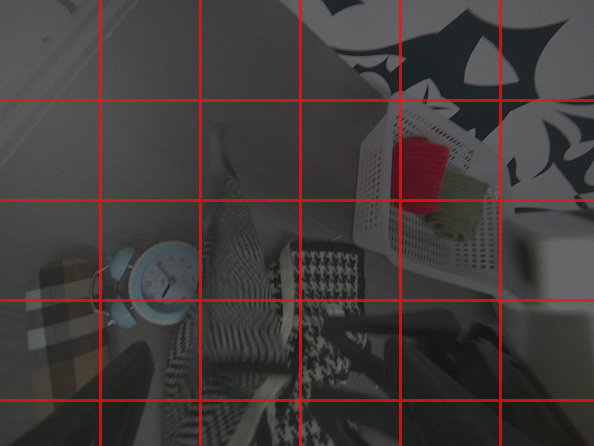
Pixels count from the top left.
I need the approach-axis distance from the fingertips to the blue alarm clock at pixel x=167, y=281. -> 14.8 centimeters
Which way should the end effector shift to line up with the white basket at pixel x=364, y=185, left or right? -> right
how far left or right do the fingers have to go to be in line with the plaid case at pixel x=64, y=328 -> 18.8 centimeters to the left
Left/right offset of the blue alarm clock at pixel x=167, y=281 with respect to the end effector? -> 10.2 centimeters to the left
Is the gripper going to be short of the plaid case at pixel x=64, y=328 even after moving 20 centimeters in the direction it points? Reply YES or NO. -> NO
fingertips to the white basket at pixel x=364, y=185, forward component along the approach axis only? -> 34.8 centimeters
